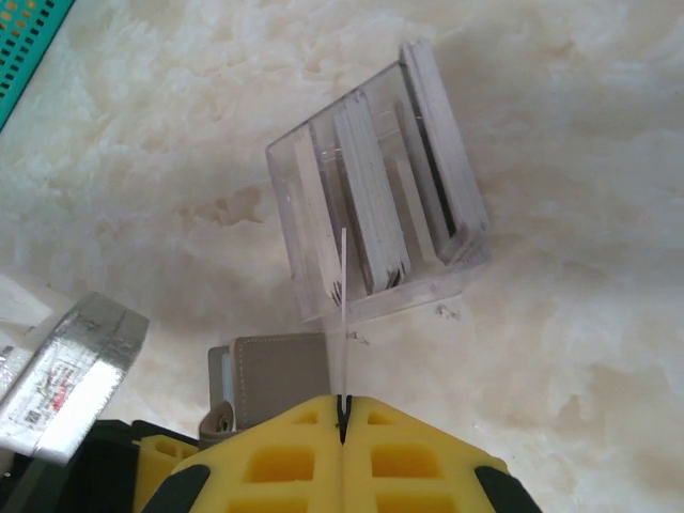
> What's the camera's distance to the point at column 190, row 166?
32.8 centimeters
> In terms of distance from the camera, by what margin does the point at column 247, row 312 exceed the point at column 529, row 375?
7.7 centimeters
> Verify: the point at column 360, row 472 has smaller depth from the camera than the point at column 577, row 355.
yes
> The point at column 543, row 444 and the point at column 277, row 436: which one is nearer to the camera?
the point at column 277, row 436
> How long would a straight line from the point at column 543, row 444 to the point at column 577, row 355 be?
4.6 centimeters
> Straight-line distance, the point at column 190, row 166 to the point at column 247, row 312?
12.9 centimeters
